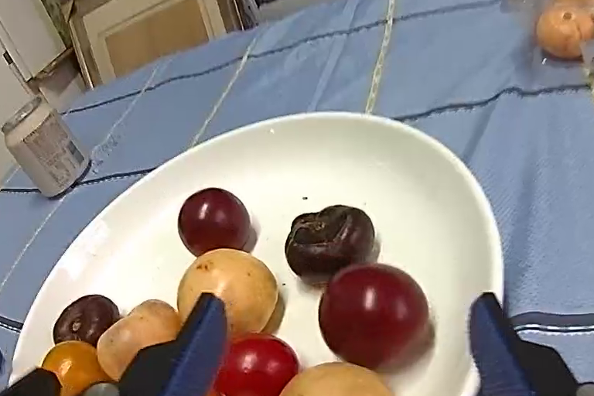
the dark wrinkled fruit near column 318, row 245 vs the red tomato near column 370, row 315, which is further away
the dark wrinkled fruit
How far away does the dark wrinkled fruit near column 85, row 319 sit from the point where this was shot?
approx. 22.0 centimeters
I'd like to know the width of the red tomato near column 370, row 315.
approx. 4.0 centimeters
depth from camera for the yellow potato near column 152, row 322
approx. 18.8 centimeters
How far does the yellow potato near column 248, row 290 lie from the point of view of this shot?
approx. 19.5 centimeters
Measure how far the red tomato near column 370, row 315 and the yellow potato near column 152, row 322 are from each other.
approx. 9.8 centimeters
